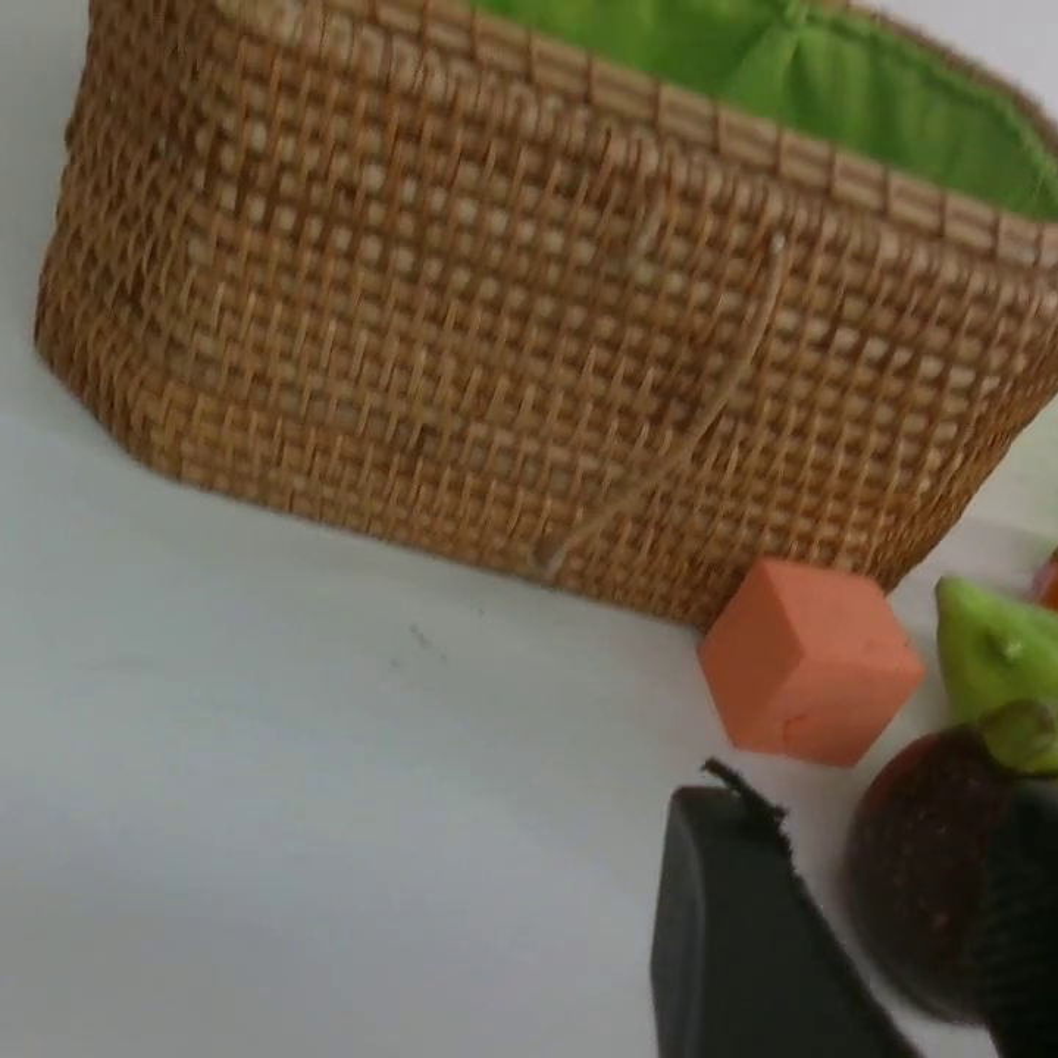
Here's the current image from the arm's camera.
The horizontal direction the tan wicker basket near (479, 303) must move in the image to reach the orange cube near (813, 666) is right.
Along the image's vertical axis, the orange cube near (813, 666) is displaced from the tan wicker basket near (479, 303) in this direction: down.
